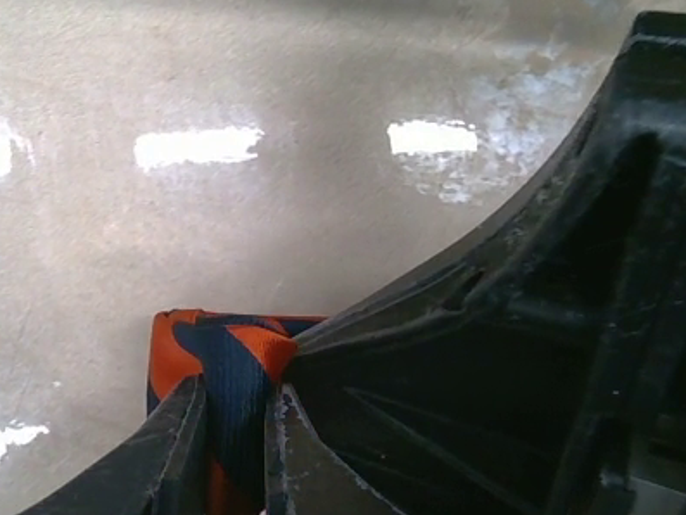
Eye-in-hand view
The surface at <375, 220> or the surface at <377, 320>, which one's closer? Answer in a sentence. Answer: Looking at the surface at <377, 320> and the surface at <375, 220>, the camera sits closer to the surface at <377, 320>.
camera to the surface at <550, 216> distance pls
Roughly is fine. Answer in a sentence. Answer: In camera coordinates, the surface at <550, 216> has a depth of 10cm.
Camera distance of the surface at <284, 225>? Roughly is fine. Answer in a sentence. Answer: Looking through the camera, the surface at <284, 225> is about 19cm away.
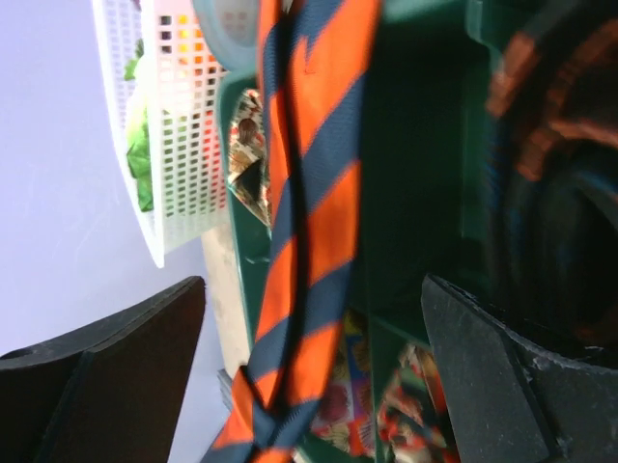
The surface at <117, 116> or the surface at <306, 425>, which one's closer? Answer in a sentence. Answer: Looking at the surface at <306, 425> and the surface at <117, 116>, the camera sits closer to the surface at <306, 425>.
camera to the surface at <507, 295> distance pls
Roughly is fine. Answer in a sentence. Answer: In camera coordinates, the surface at <507, 295> has a depth of 11cm.
Camera distance of the surface at <12, 317>? Roughly is fine. Answer in a sentence. Answer: Looking through the camera, the surface at <12, 317> is about 57cm away.
